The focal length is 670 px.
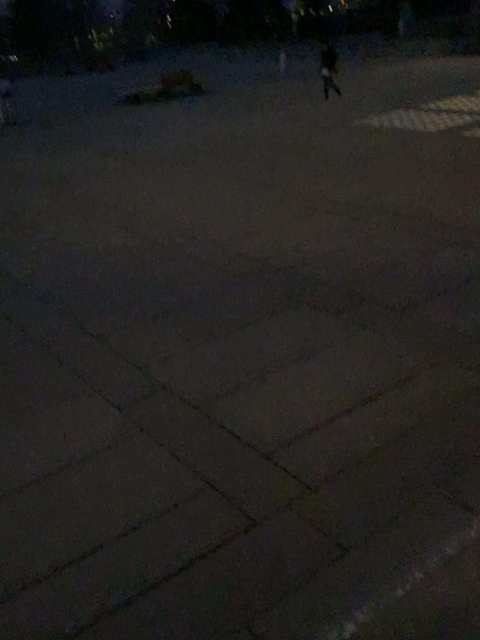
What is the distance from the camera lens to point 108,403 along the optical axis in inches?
183

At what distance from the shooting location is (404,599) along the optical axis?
2820 millimetres

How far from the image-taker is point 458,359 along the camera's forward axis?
4.95 metres

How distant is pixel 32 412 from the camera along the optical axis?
4627 millimetres

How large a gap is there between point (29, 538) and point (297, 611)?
4.81 ft

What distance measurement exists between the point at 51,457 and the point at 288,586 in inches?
70.1

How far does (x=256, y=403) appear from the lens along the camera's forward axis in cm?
455

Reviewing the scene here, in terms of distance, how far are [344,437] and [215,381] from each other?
1.08m

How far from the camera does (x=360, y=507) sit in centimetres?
357

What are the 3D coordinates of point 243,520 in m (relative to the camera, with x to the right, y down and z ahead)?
(0.02, 1.06, 3.56)

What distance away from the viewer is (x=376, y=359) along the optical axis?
4.94 meters

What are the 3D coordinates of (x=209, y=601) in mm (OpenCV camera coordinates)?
(-140, 1286, 3058)

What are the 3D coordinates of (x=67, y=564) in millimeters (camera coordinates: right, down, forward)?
(-857, 1215, 3317)

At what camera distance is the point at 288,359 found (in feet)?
16.2

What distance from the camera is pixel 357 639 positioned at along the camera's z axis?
8.62 feet

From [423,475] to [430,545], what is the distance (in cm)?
60
